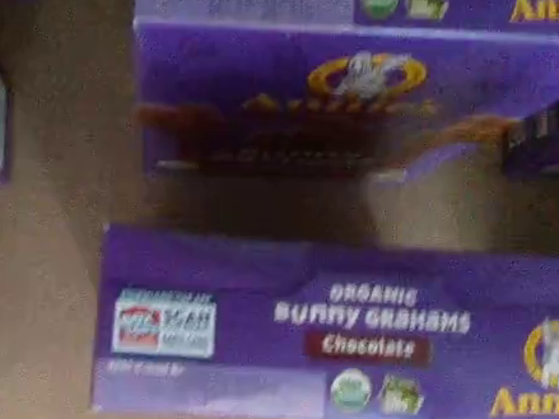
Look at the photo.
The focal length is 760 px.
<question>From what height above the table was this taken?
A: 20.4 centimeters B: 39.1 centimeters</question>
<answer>B: 39.1 centimeters</answer>
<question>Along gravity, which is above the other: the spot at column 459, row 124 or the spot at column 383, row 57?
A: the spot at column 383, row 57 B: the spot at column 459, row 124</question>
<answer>A: the spot at column 383, row 57</answer>
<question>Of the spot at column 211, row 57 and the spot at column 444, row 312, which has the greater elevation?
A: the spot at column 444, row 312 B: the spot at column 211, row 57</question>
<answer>A: the spot at column 444, row 312</answer>
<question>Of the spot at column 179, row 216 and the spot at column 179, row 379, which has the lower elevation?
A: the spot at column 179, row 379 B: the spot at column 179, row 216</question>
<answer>B: the spot at column 179, row 216</answer>
